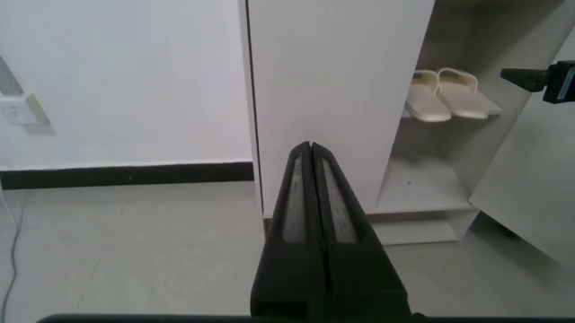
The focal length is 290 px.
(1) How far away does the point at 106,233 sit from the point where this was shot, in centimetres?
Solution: 70.6 centimetres
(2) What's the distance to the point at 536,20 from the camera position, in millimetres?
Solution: 452 millimetres
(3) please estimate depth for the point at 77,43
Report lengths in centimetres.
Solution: 59.1 centimetres
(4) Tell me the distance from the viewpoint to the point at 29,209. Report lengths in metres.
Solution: 0.750 metres
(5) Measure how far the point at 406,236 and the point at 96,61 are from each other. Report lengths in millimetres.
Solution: 811 millimetres
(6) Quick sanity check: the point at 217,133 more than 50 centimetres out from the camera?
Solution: yes
